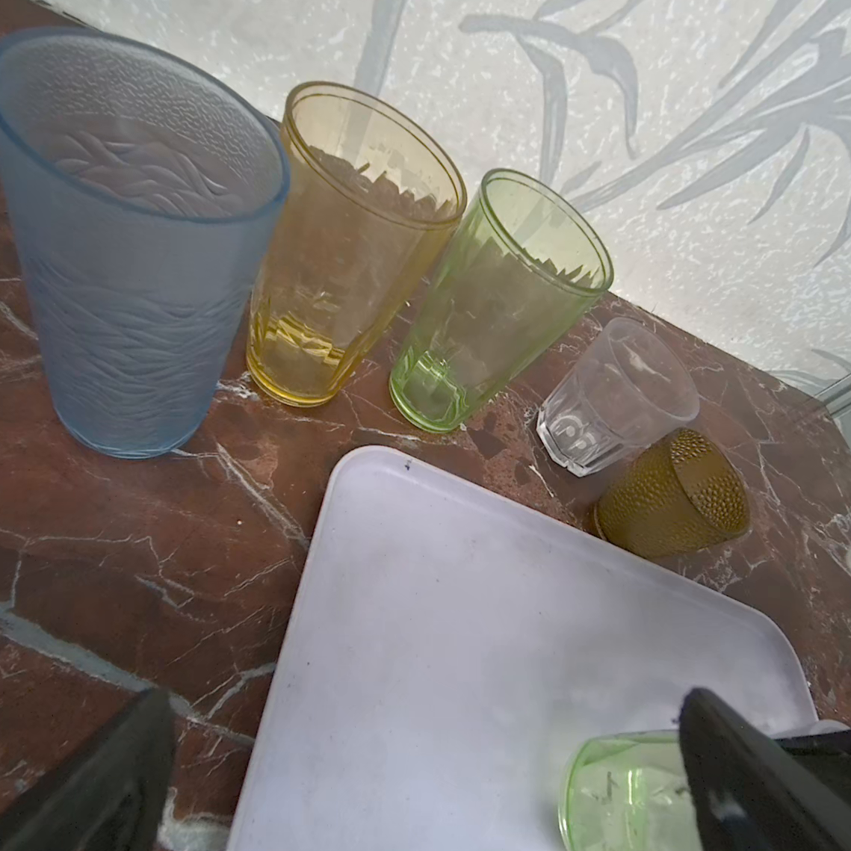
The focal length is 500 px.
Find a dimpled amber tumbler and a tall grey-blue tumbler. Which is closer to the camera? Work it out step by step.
Dimpled amber tumbler: at (675, 506), depth ≈ 31.2 cm
Tall grey-blue tumbler: at (142, 163), depth ≈ 19.9 cm
Depths: 19.9 < 31.2
Closer to the camera: tall grey-blue tumbler
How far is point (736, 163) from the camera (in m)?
0.534
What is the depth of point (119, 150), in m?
0.191
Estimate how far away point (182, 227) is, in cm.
14.0
